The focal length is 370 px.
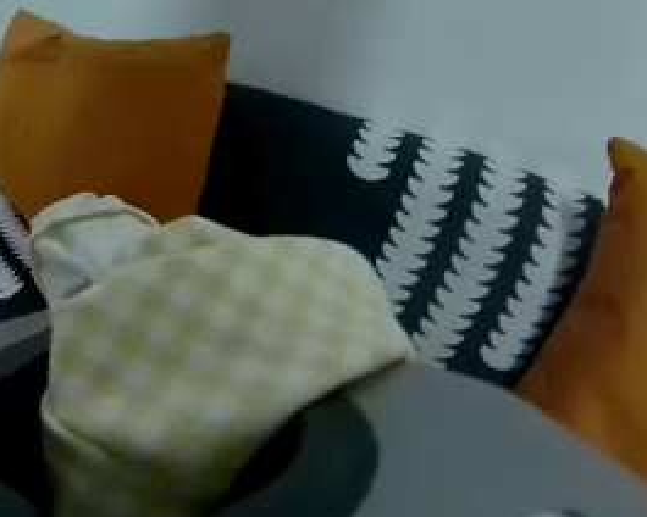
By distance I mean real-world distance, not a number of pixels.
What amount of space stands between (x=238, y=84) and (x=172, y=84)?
153mm

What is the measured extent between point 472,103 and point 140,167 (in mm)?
346

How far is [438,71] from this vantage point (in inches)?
14.24

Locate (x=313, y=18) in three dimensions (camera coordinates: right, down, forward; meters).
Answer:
(0.008, -0.262, 0.371)

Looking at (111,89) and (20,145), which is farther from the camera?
(20,145)

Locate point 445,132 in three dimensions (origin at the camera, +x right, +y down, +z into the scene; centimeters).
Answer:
(13.2, -12.1, 39.6)

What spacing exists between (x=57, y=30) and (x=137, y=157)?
280mm

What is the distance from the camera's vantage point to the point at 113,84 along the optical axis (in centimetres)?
31.8

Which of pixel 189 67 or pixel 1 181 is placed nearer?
pixel 189 67

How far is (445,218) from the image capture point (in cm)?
38.2

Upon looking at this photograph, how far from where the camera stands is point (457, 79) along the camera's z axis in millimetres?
359

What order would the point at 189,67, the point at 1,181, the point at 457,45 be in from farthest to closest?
1. the point at 1,181
2. the point at 457,45
3. the point at 189,67

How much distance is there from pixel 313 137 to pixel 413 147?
0.348ft

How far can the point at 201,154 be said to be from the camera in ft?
1.176

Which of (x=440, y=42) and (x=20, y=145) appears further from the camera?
(x=20, y=145)

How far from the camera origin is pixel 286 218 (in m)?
0.435

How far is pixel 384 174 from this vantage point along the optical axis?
39.2 centimetres

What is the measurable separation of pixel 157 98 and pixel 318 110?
0.616 feet

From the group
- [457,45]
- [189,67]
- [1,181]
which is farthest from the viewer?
[1,181]

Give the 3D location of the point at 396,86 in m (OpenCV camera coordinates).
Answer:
(0.087, -0.172, 0.385)

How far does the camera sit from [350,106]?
416mm

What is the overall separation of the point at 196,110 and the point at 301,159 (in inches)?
5.32

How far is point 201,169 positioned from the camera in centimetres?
37.1
